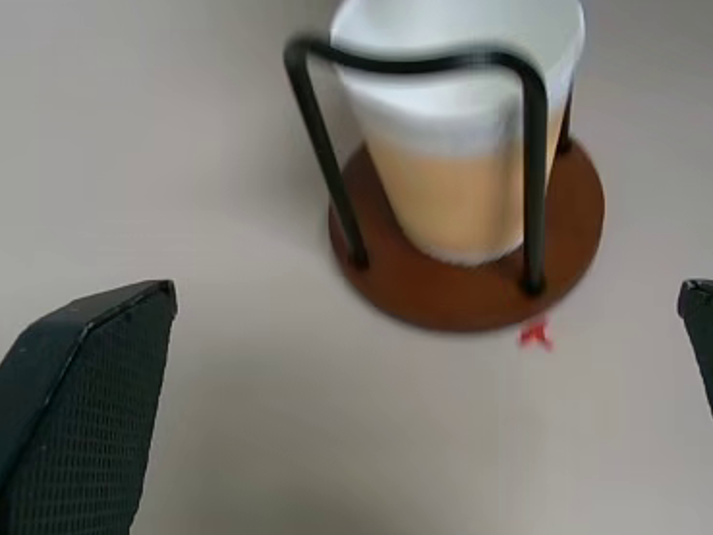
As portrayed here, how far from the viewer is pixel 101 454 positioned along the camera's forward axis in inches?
2.99

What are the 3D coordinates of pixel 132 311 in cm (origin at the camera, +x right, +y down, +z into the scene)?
(-2.5, 0.5, 8.6)

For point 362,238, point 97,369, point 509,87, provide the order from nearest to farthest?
1. point 97,369
2. point 509,87
3. point 362,238

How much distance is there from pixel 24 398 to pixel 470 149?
17.1cm

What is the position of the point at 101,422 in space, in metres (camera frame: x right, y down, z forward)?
(-0.026, 0.016, 0.076)

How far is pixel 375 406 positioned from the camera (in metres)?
0.265

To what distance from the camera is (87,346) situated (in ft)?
0.244

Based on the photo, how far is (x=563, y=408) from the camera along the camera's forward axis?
0.836 feet

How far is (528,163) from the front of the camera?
21.8 cm

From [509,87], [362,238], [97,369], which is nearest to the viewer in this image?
[97,369]

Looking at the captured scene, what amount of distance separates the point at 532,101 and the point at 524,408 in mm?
108

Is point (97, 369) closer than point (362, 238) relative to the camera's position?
Yes

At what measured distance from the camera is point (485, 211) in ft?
0.813

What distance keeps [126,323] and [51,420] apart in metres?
0.019

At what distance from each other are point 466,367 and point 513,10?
0.120 metres

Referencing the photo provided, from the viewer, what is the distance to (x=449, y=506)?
0.244 metres

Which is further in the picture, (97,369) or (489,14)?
(489,14)

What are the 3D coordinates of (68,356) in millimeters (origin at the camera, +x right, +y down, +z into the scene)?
(-27, 8, 71)

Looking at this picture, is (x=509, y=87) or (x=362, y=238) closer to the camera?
(x=509, y=87)

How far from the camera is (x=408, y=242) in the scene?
0.953ft

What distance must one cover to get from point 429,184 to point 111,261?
0.150 m

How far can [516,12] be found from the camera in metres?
0.230

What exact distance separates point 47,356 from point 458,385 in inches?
8.09
